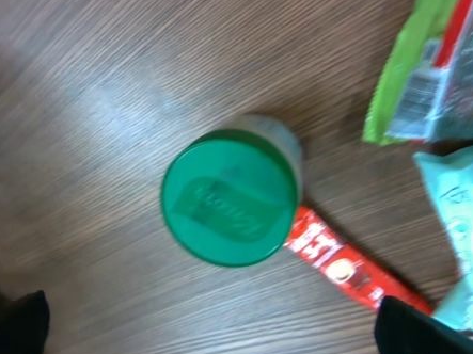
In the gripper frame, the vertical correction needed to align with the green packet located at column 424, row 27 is 3 inches up.
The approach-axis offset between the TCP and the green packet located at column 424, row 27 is 5 inches.
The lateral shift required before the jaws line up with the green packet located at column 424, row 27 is 4 inches right.
